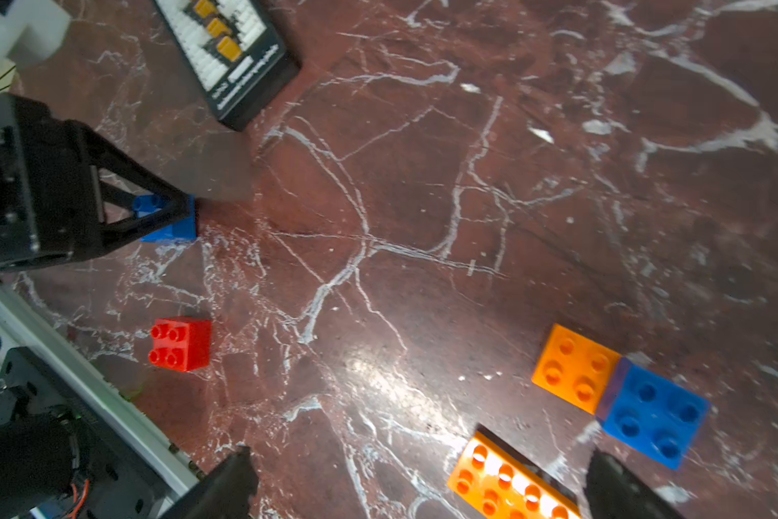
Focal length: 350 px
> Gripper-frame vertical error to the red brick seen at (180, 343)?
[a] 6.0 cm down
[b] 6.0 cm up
[a]
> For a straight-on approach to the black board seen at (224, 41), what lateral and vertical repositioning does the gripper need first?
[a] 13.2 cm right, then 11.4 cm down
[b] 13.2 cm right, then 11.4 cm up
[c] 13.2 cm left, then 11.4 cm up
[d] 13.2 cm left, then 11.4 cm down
[c]
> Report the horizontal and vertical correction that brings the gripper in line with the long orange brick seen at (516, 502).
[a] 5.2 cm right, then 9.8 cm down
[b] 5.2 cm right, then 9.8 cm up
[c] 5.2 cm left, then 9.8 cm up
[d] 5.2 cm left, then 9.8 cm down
[a]
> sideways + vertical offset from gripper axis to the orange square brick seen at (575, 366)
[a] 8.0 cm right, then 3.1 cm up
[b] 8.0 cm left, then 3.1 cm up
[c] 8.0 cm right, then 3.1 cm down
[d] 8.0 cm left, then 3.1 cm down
[c]
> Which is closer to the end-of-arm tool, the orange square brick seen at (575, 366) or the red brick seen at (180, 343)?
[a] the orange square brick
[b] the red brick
[a]
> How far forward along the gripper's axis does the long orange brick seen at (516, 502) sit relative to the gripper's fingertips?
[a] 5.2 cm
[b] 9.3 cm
[a]
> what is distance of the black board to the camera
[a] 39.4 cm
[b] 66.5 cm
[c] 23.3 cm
[c]
